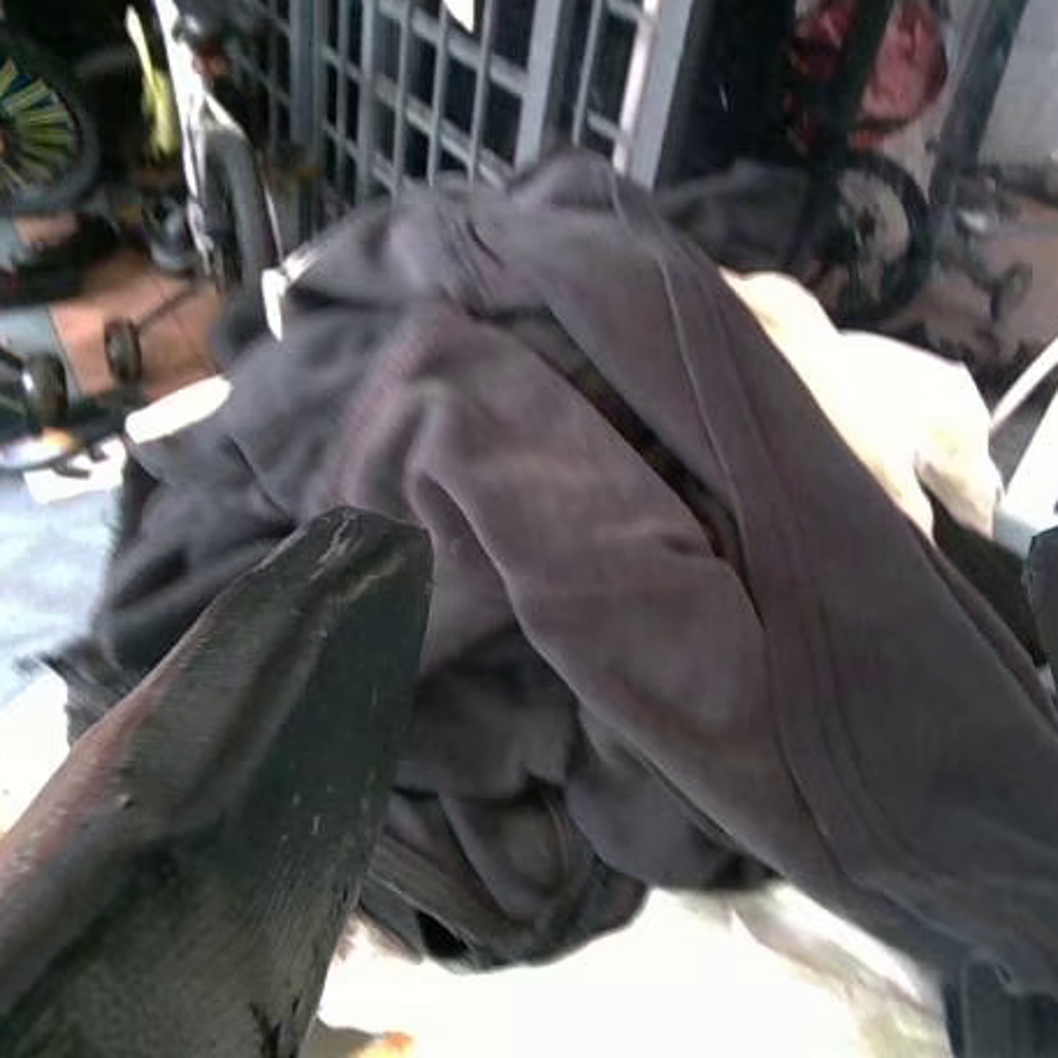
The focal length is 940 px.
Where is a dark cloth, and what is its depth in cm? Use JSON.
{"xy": [711, 674], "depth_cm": 20.8}
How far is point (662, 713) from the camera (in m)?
0.204
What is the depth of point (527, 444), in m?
0.212
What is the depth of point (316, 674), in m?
0.070
